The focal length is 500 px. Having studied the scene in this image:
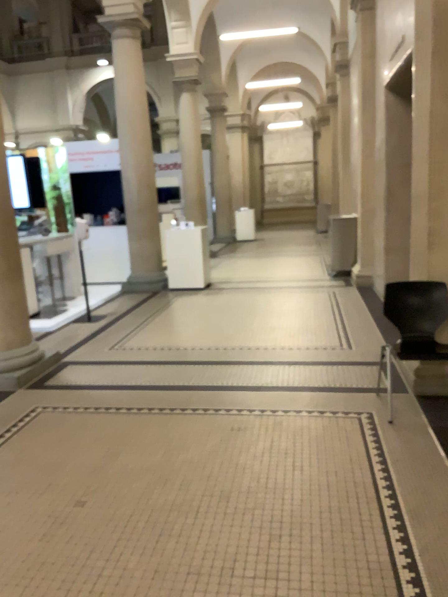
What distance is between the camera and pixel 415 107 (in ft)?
12.1

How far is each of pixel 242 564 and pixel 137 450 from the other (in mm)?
1142

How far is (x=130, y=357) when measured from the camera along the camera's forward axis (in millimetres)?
4719

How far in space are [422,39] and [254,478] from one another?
306 centimetres

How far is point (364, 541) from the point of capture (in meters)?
2.13

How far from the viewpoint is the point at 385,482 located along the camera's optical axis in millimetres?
2508

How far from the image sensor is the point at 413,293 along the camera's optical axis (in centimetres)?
347

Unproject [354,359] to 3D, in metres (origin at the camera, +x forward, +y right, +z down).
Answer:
(4.34, 1.14, 0.58)

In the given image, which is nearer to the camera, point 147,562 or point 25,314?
point 147,562

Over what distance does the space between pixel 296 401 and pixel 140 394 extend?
3.92 feet

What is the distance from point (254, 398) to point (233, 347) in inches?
46.6

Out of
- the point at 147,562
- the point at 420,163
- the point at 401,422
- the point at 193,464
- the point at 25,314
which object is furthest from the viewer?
the point at 25,314

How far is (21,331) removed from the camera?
4480 millimetres

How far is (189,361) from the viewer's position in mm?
4562

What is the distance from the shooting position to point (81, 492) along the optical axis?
259 centimetres

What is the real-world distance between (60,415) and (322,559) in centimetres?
217

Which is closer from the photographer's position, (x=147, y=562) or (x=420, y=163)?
(x=147, y=562)

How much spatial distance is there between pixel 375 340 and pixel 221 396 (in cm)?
185

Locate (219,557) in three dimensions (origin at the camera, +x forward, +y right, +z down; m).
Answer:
(2.08, -0.02, 1.10)

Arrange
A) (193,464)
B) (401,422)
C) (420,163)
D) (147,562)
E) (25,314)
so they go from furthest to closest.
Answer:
1. (25,314)
2. (420,163)
3. (401,422)
4. (193,464)
5. (147,562)

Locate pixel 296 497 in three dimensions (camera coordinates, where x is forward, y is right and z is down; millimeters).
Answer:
(2457, 359, 1001)

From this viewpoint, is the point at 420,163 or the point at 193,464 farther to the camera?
the point at 420,163

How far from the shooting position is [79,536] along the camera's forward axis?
2.25 m
